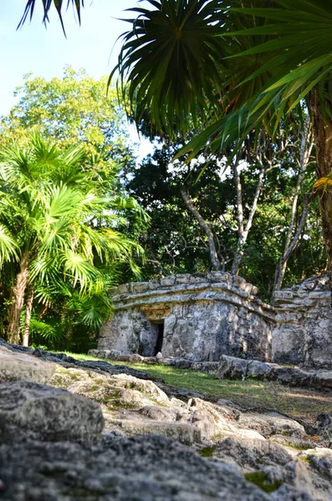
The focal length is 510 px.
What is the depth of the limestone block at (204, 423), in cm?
244.9
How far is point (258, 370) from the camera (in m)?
6.67
